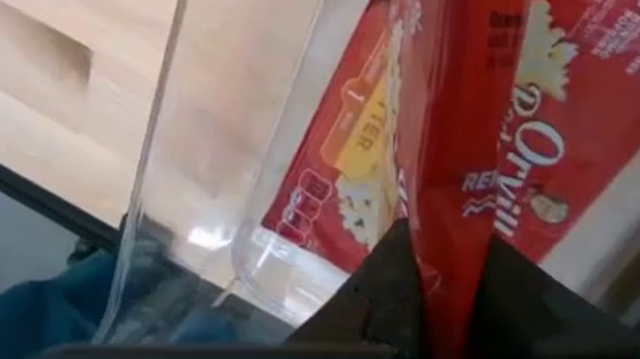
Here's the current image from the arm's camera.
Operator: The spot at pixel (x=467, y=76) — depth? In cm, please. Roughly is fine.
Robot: 7 cm
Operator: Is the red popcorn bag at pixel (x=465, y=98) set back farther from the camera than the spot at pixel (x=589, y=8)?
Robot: no
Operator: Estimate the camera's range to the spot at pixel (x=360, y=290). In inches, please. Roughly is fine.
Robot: 3 in
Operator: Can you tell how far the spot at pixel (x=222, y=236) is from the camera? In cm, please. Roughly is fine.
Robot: 26 cm
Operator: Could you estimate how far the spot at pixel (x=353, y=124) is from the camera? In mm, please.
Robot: 200 mm
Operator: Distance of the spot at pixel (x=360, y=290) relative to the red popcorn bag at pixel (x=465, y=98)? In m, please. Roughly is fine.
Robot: 0.03 m
